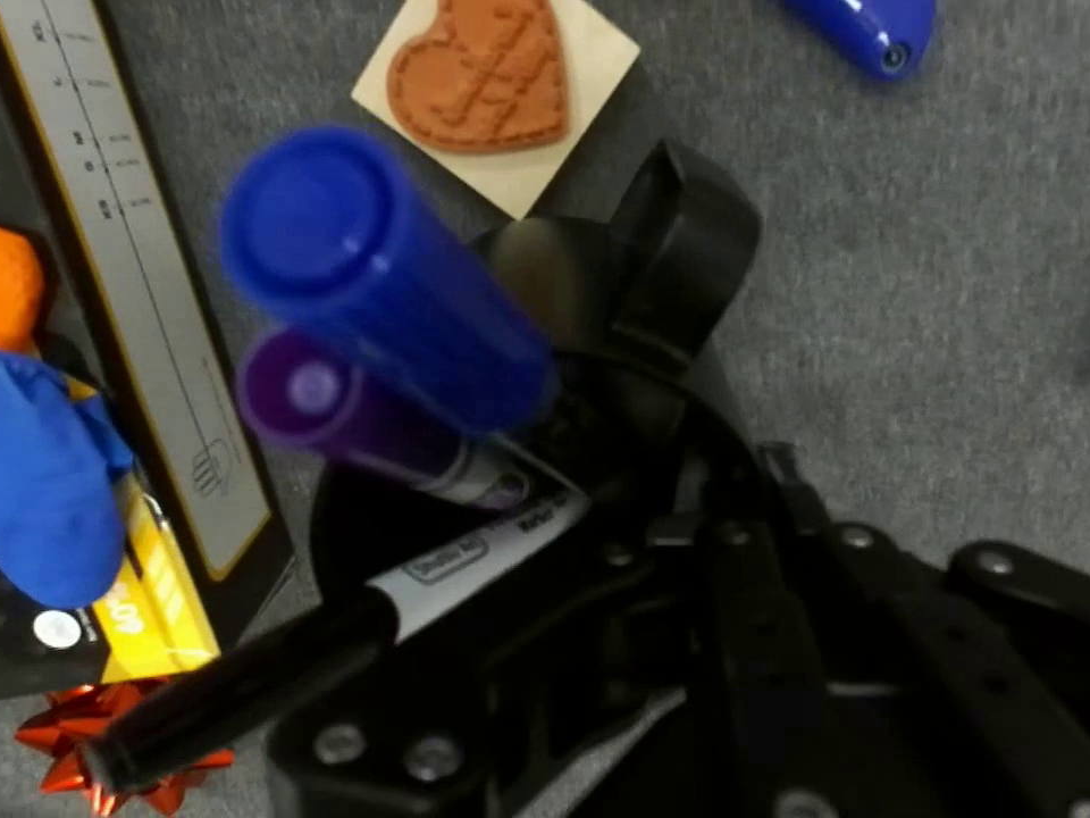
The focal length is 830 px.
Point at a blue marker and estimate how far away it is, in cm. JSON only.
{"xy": [872, 38], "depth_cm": 20.4}
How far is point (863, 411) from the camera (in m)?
0.25
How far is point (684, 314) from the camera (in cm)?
14.2
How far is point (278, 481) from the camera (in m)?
0.26
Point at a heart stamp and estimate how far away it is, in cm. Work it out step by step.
Position in the image: (479, 75)
Endpoints: (387, 76), (566, 76)
Span in the image = 566 - 387 = 179 px
Physical span: about 4.4 cm
Depth = focal length * physical span / span in the image = 830 * 4.4 / 179 = 20.4 cm
